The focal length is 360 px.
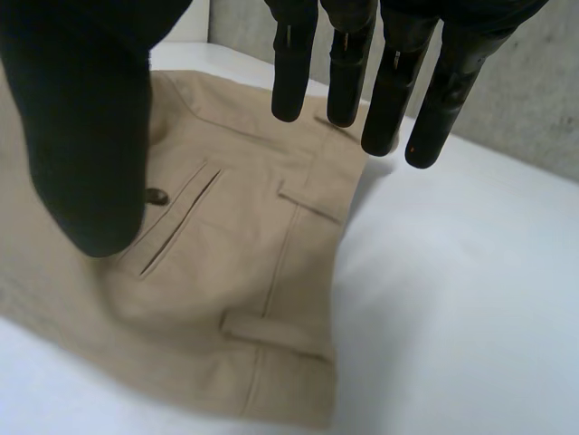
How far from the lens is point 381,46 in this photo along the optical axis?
0.643m

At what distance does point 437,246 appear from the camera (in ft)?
1.104

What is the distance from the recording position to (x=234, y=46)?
864mm

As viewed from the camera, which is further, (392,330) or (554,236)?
(554,236)

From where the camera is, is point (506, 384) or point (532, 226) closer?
point (506, 384)

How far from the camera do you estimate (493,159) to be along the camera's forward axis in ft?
1.801

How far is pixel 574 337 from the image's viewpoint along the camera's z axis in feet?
0.917

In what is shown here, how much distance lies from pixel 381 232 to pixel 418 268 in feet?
0.161

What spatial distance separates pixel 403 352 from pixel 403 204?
18.5 cm

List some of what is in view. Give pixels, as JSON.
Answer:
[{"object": "shorts", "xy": [235, 272]}, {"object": "button", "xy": [158, 195]}]

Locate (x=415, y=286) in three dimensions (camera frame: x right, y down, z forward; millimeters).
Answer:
(105, 59, 289)

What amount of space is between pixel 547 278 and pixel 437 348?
162 millimetres

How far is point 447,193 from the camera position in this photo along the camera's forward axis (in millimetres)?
426

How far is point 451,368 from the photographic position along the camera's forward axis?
0.238 m

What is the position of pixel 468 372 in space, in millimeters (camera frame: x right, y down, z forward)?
(122, 106, 238)

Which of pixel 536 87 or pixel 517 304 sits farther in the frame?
pixel 536 87

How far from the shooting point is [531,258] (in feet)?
1.139
